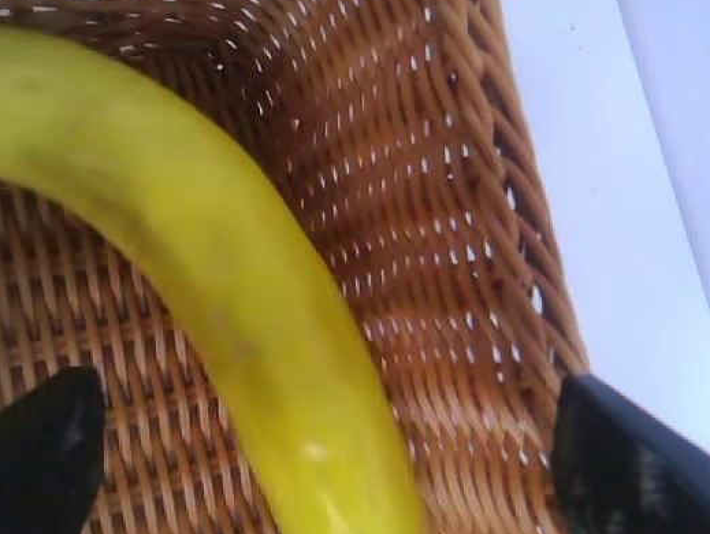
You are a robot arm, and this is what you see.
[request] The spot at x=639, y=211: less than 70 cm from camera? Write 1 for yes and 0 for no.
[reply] 1
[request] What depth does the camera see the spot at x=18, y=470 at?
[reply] Roughly 0.090 m
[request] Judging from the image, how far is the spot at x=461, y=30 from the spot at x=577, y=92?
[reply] Roughly 0.155 m
